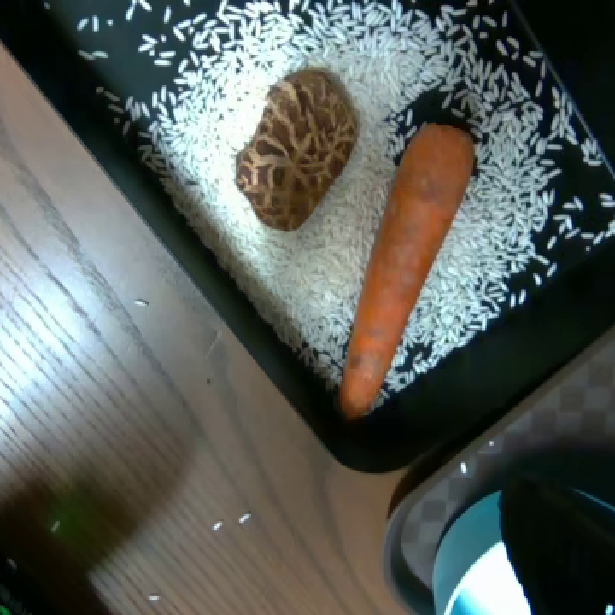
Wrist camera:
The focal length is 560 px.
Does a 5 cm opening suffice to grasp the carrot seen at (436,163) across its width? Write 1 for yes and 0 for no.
1

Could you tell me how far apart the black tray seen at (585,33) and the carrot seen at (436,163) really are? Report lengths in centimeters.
My estimate is 7.6 cm.

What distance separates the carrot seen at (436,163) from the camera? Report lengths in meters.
0.216 m or so.

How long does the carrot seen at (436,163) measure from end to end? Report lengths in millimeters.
130 mm or so.

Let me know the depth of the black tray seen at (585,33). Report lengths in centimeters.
I'd estimate 21.3 cm.

